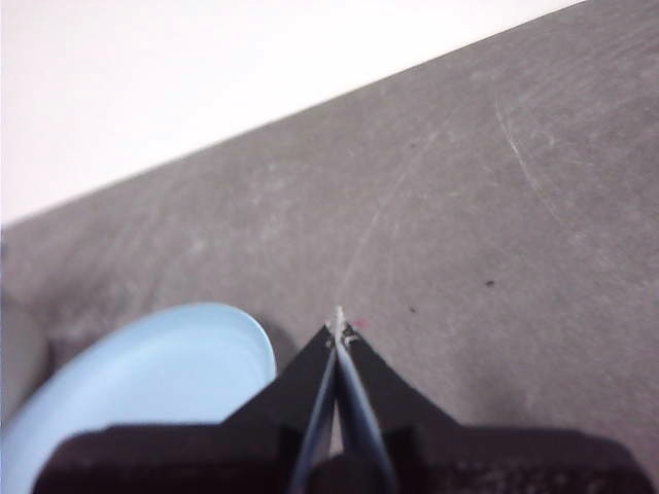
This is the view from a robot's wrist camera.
lens-to-pixel (335, 140) distance: 59.3cm.
pixel (61, 351)-pixel (40, 237) closer to camera: Pixel (61, 351).
sensor-to-pixel (335, 284) distance: 35.5cm.
